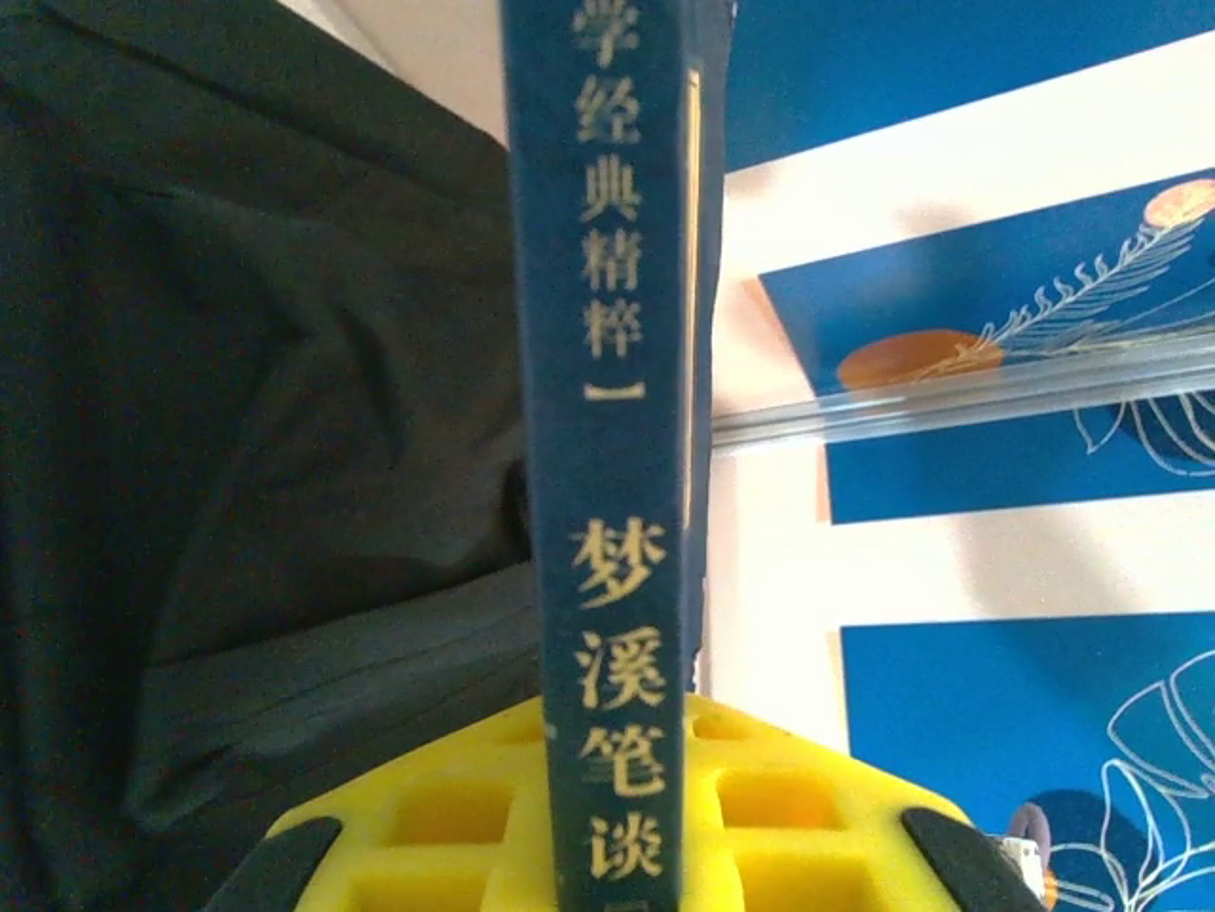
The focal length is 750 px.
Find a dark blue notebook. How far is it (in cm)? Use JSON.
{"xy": [600, 71], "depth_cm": 4.1}
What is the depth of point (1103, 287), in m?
0.64
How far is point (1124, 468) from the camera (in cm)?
72.6
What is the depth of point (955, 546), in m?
0.77
